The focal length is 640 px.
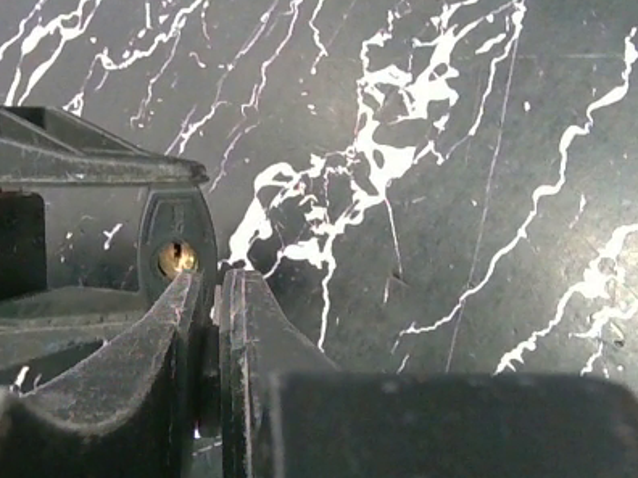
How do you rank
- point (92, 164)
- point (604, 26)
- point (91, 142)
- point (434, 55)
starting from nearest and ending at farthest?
point (92, 164) → point (91, 142) → point (604, 26) → point (434, 55)

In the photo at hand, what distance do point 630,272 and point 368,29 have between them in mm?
145

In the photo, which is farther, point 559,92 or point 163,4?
point 163,4

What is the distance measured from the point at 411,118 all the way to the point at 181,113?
0.12m

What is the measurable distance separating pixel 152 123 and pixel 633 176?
0.22m

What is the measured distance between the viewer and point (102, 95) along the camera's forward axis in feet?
1.14

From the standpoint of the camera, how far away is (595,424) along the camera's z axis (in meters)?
0.04

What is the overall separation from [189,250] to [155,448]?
0.410 feet

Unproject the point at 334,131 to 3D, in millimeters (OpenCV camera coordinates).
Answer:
(6, -48, 279)

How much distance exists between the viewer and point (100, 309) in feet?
0.68

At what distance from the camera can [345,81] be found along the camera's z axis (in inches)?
11.11

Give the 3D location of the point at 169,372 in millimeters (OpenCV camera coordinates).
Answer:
(-21, 19, 87)

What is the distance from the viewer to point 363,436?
0.03 metres

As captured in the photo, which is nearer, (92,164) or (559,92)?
(92,164)

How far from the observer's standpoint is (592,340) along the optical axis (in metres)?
0.22

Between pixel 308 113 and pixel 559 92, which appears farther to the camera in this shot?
pixel 308 113

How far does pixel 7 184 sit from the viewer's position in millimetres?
181

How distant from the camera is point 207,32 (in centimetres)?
32.2

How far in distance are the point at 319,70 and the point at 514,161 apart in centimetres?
9.8

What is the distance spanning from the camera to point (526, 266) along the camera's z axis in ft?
0.77

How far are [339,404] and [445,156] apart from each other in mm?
231

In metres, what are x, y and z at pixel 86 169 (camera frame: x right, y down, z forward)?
(-0.072, -0.021, 0.188)

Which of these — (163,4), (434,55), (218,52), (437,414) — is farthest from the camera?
(163,4)
